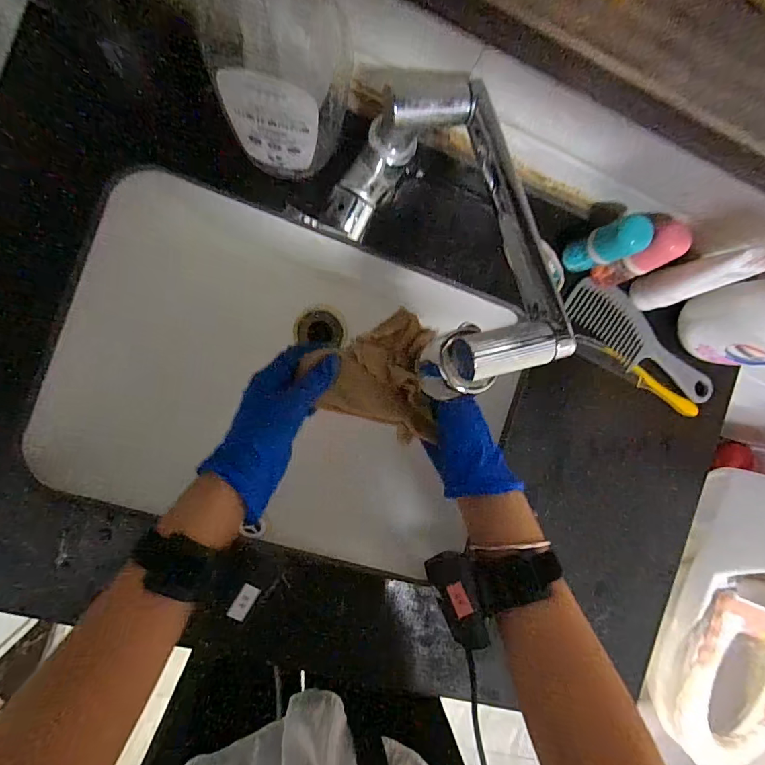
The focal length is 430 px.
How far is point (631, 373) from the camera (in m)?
0.475
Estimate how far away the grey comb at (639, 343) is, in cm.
47.2
